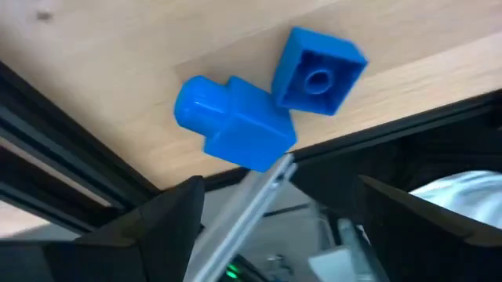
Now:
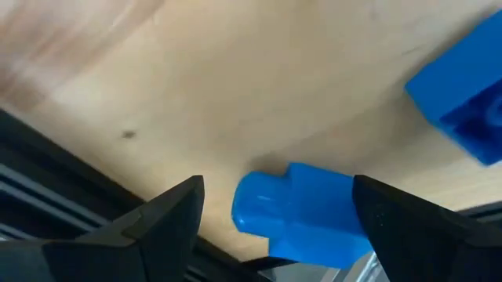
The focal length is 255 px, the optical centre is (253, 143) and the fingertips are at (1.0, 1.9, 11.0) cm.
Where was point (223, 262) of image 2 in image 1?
[144, 186]
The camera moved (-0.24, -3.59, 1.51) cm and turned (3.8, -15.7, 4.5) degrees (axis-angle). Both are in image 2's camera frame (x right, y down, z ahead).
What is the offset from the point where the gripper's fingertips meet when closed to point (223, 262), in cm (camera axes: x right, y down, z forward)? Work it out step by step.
Match in image 1: (144, 186)
Lens distortion: small
Corrected for the turn = (144, 186) rotated by (-3.8, 15.7, -4.5) degrees = (223, 205)
Shift in y = 205 − 262 = -57 px
Pixels from centre = 205 − 143 = 62 px
Depth = (focal length × move down − pixels from centre × move ahead) / shift = (255 × (-3.59) − 62 × 1.51) / (-57) = (-915.45 − 93.62) / (-57) = -1009.07 / (-57) = 17.7 cm
Right of the camera ≈ -2.0 cm
Down from the camera ≈ 8.4 cm
Offset = (right, down, depth) − fingertips = (-2.0, 8.4, 17.7) − (1.0, 1.9, 11.0) = (-3.0, 6.5, 6.7) cm
Between the fingers? no
